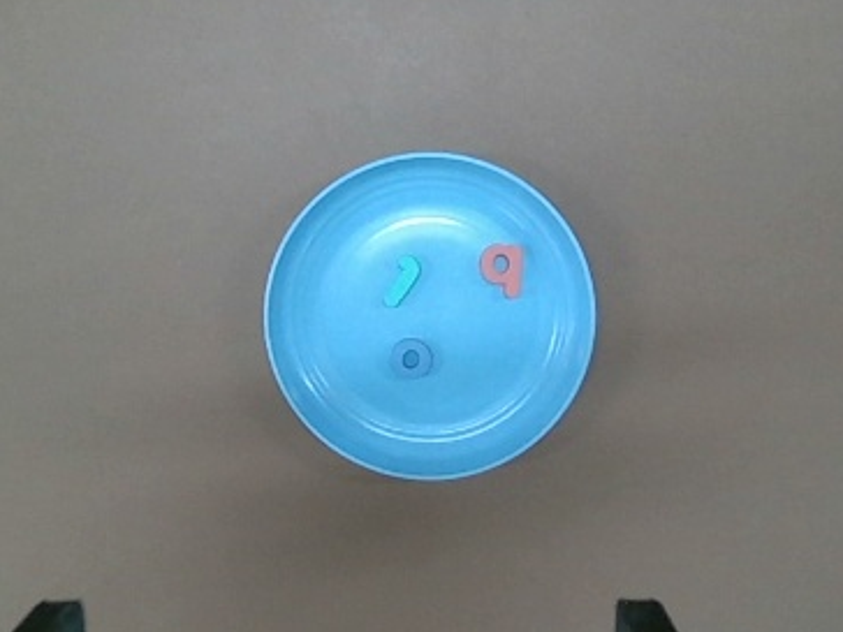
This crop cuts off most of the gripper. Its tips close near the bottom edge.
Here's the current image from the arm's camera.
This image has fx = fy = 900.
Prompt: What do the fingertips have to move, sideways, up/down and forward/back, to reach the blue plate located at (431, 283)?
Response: right: 0.9 inches; up: 1.1 inches; forward: 15.3 inches

